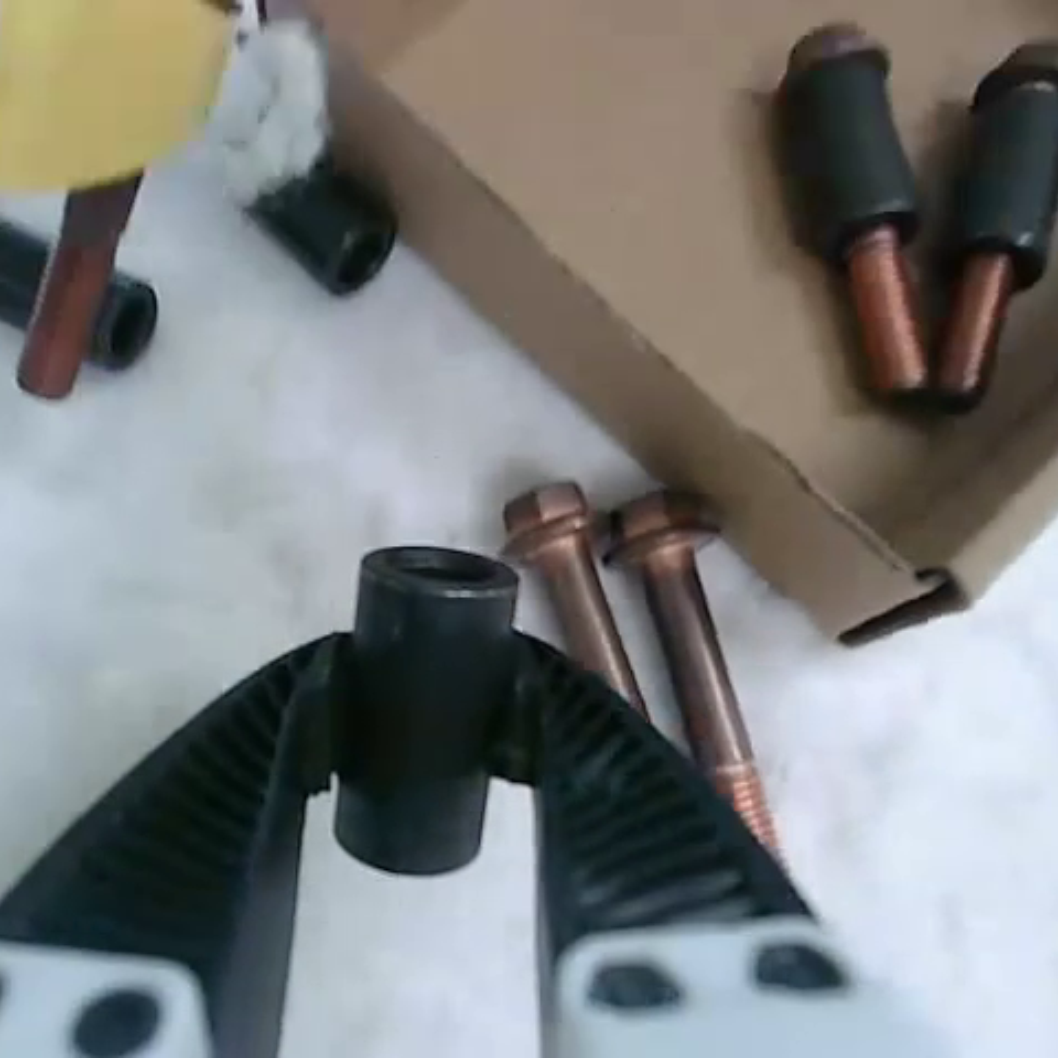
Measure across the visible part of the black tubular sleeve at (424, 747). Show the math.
Actual span ≈ 4.1 cm
Opposite edges: (410, 873), (448, 549)
Span in pixels = √((448 − 410)² + (873 − 549)²) = 326 px
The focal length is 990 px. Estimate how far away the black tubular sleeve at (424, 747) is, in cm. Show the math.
Depth = focal length × actual span / span in pixels = 990 × 4.1 / 326 = 12.5 cm
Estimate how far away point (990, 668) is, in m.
0.178
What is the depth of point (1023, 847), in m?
0.168
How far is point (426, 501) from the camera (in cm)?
18.7
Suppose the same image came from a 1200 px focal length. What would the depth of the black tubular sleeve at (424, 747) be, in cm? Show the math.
Depth = focal length × actual span / span in pixels = 1200 × 4.1 / 326 = 15.1 cm
